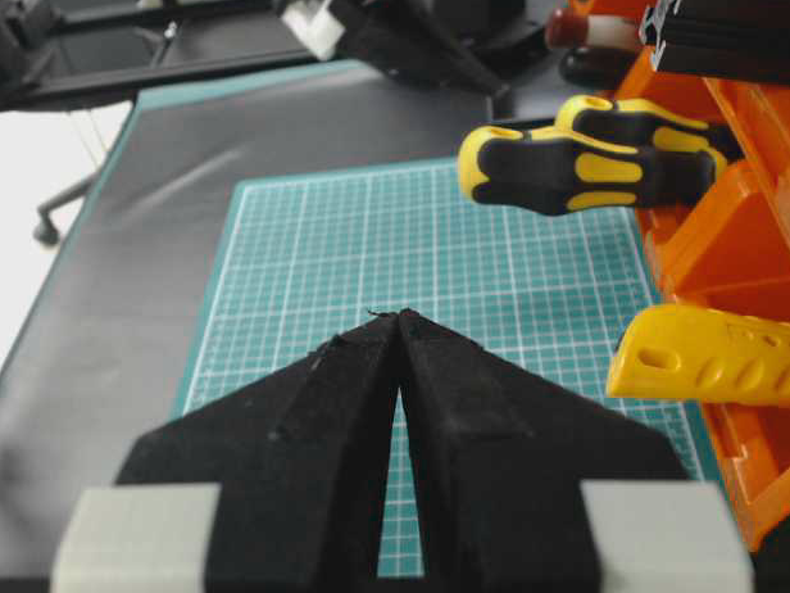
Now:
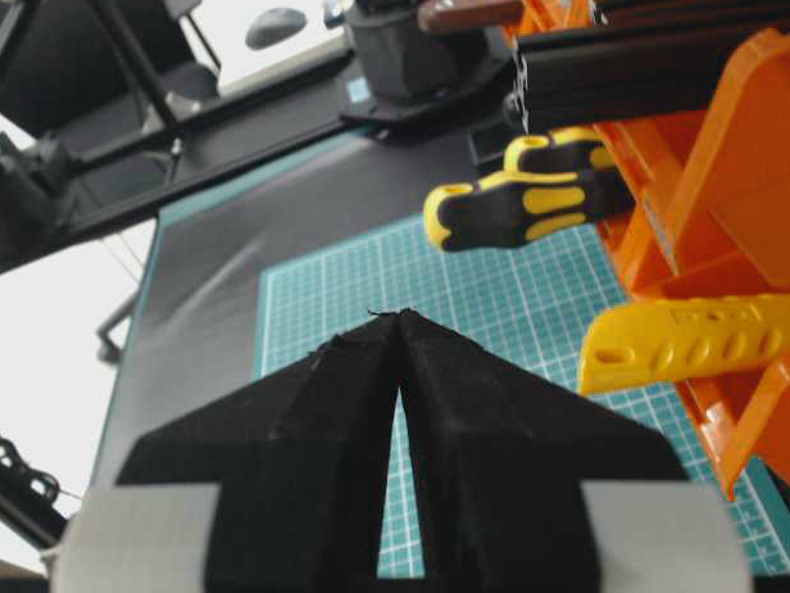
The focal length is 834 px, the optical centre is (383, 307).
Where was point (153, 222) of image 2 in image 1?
[128, 104]
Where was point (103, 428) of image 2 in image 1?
[30, 308]
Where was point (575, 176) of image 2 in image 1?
[635, 151]
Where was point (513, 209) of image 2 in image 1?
[563, 171]
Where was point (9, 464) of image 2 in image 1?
out of view
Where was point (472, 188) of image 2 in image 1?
[522, 135]
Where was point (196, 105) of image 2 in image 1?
out of view
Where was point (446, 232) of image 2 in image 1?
[483, 178]
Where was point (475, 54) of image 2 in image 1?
[506, 14]
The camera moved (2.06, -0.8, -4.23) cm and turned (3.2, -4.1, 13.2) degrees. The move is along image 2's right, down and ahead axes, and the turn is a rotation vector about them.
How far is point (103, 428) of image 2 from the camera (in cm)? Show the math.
In image 1: (30, 308)
Lens distortion: small
With the camera's turn undone = (30, 308) rotated by (-3.2, 4.1, -13.2) degrees = (111, 426)
Shift in x = 111 − 103 = 8 px, too small to triangulate
Estimated depth ≈ 63.9 cm
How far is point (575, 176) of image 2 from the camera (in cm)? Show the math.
In image 1: (635, 151)
Lens distortion: small
With the camera's turn undone = (635, 151) rotated by (-3.2, 4.1, -13.2) degrees = (660, 135)
Shift in x = 660 − 575 = 85 px
Pixels from centre = 660 − 383 = 277 px
Depth = (focal length × move right − pixels from centre × move ahead) ÷ shift = (834 × 2.06 − 277 × (-4.23)) ÷ 85 = (1718.04 − (-1171.71)) ÷ 85 = 2889.75 ÷ 85 = 34.0 cm
